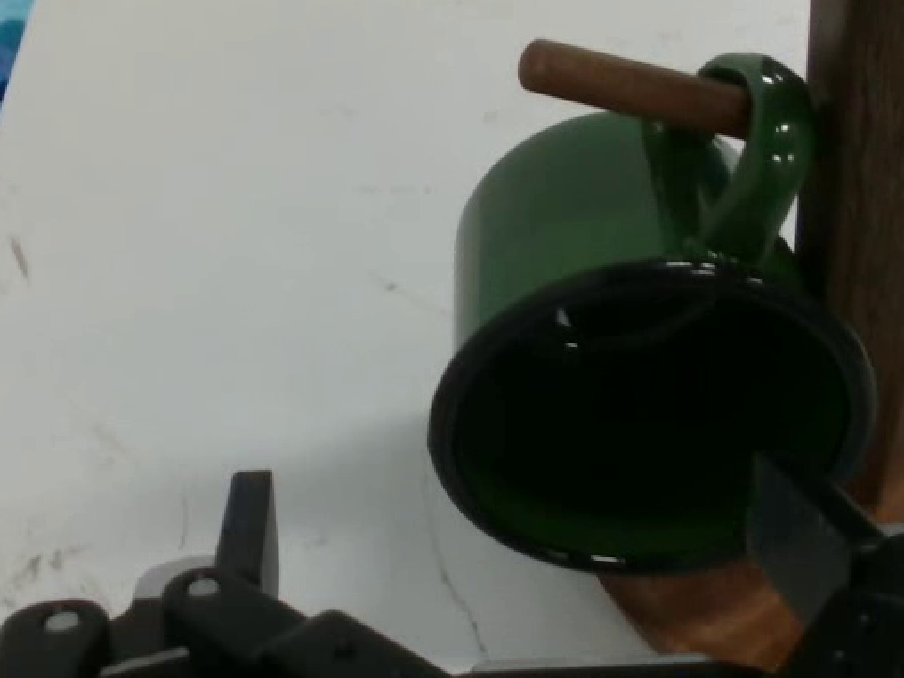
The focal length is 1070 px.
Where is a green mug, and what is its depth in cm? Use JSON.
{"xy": [641, 333], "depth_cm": 31.1}
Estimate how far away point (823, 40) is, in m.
0.20
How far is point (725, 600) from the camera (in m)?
0.29
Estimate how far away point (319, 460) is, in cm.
36.6
